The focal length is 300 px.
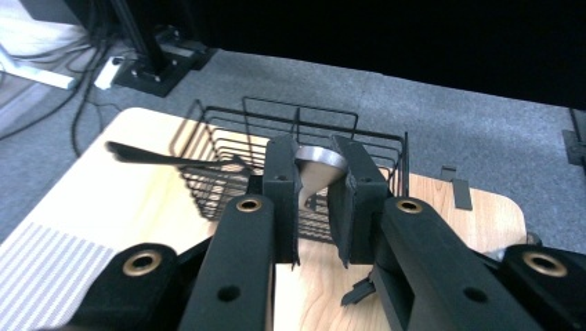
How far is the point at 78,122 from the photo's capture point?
4.384 feet

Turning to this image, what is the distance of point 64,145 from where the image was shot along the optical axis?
1.262m

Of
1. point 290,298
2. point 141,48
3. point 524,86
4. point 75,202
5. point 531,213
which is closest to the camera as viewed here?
point 290,298

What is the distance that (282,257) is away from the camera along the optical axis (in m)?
0.088

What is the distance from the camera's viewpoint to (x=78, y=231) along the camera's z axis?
0.364 m

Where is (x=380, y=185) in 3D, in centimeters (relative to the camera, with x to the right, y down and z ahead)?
(2.4, 0.6, 8.4)

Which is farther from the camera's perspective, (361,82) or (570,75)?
(361,82)

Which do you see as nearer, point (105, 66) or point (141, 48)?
point (141, 48)

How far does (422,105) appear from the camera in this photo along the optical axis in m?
1.343

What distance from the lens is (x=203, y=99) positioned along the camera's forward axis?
1.392 meters

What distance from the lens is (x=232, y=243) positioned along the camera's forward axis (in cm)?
6.2

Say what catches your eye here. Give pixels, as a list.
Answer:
- basket [228,170]
- spoon [317,168]

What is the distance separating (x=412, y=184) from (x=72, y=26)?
84.01 inches

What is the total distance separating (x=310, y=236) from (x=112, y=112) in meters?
1.357

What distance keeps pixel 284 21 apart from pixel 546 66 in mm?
711

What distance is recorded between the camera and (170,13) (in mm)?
1509

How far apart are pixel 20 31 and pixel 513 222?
243.6 centimetres

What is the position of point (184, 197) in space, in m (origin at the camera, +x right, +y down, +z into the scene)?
(-0.142, 0.042, 0.390)
